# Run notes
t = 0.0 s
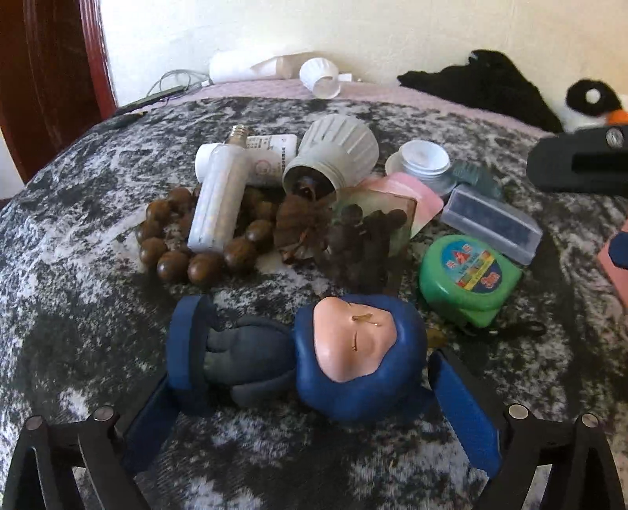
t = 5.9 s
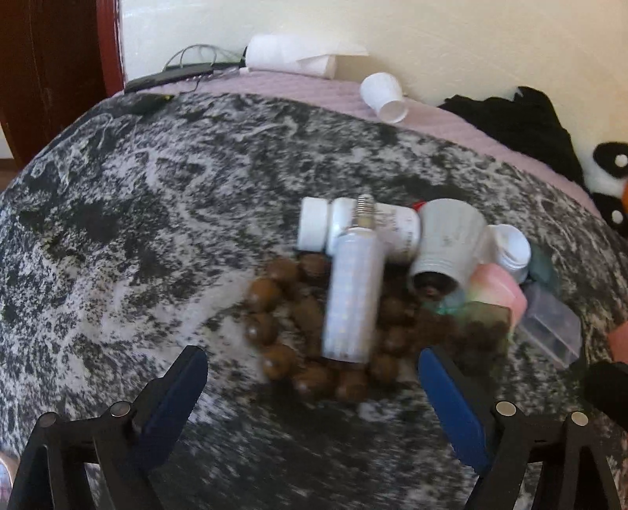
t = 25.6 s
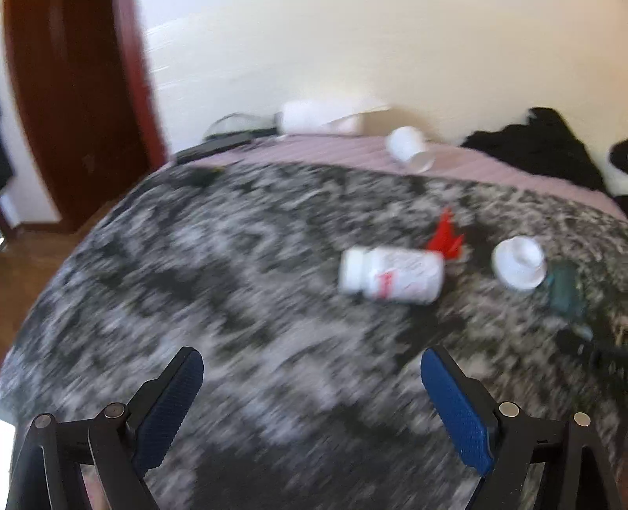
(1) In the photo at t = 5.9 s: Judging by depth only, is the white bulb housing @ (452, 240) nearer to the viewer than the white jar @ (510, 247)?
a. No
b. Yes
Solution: b
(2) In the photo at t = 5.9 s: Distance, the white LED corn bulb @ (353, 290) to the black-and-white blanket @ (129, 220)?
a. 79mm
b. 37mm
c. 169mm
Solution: c
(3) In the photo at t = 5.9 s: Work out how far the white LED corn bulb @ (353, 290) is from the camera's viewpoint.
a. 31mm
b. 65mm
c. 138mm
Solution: c
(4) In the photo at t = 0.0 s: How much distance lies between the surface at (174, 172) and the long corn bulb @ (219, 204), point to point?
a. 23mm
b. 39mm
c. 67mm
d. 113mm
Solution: d
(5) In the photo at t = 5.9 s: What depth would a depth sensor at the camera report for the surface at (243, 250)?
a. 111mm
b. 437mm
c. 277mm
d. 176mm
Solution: d
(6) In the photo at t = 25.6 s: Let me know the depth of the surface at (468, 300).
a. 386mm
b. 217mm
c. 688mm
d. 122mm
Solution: b
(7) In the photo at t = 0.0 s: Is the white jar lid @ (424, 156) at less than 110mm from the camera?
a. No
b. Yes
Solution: a
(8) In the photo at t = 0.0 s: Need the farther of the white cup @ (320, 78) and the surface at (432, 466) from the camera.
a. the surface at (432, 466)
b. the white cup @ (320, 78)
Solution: b
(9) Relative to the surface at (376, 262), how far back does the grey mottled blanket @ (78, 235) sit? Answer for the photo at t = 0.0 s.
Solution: 25mm
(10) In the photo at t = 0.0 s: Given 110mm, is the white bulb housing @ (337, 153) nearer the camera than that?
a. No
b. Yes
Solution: a
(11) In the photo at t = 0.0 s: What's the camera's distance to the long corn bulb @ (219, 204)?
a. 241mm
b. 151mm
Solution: b
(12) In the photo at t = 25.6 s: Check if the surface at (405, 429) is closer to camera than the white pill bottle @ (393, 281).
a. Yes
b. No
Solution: a
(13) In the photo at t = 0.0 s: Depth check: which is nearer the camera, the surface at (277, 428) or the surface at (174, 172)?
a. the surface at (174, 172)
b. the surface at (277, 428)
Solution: b
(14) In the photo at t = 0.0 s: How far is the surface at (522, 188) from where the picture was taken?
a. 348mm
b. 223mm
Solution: b
